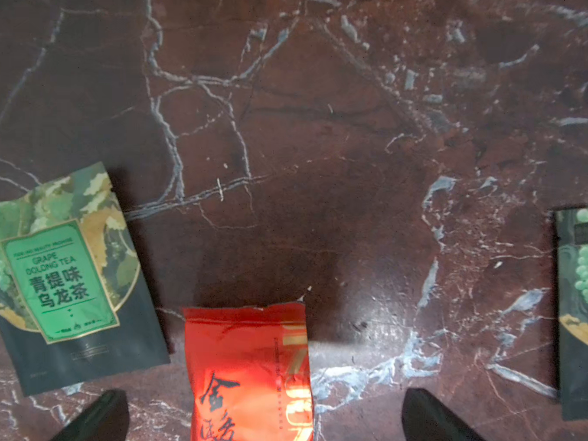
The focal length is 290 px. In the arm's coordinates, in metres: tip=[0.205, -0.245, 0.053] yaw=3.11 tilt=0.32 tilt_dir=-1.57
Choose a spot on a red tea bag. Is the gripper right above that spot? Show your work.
Red tea bag: at (246, 347)
Spot straight below the gripper: (265, 352)
Gap right in the image ≈ -0.009 m
Gap up in the image ≈ 0.002 m
Image right, in the arm's axes = (cos(yaw), sin(yaw)) = (cos(3.11), sin(3.11)) = (-1.000, 0.032)
Image up, in the arm's axes = (-sin(yaw), cos(yaw)) = (-0.032, -1.000)
Move = gap right × image right + gap up × image up = -0.009 × (-1.000, 0.032) + 0.002 × (-0.032, -1.000) = (0.009, -0.002) m
New position = tip + move = (0.205, -0.245) + (0.009, -0.002) = (0.214, -0.247) m
Distance to move = √(0.009² + (-0.002)²) = 0.009 m
Lined up (within 0.02 m)? 0.009 < 0.02, so yes
